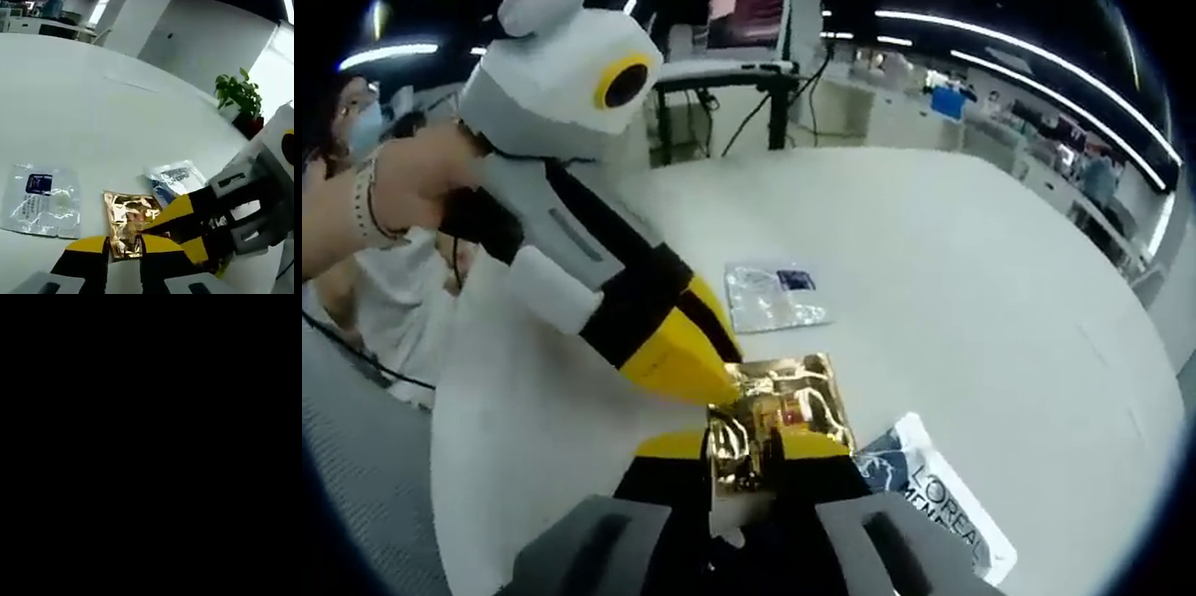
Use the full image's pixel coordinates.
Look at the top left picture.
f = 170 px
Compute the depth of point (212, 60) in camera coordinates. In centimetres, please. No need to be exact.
242 cm
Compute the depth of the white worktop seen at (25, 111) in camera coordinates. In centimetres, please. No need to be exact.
17 cm
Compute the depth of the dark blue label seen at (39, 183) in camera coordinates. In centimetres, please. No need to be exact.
12 cm
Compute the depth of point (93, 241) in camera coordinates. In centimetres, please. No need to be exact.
9 cm
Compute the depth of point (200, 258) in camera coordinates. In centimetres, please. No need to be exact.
10 cm
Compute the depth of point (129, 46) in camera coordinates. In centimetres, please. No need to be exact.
259 cm
